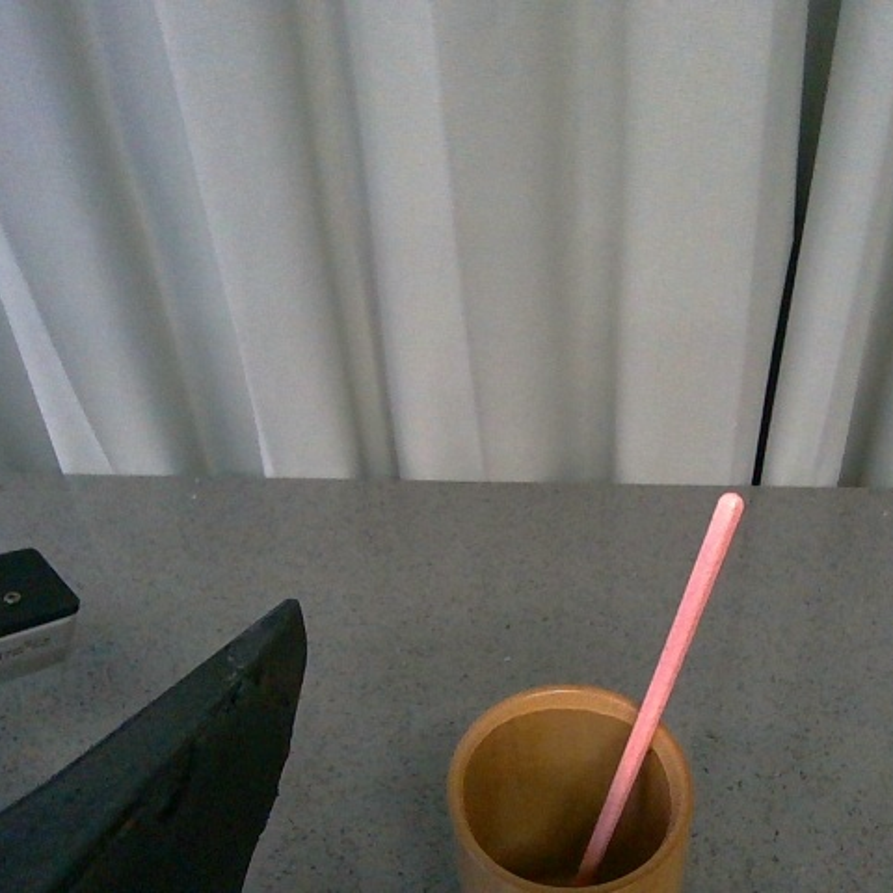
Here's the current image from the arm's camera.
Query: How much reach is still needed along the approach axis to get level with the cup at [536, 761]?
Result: 11.7 cm
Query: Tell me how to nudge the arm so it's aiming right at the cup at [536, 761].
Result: Left 0.7 cm / down 18.2 cm
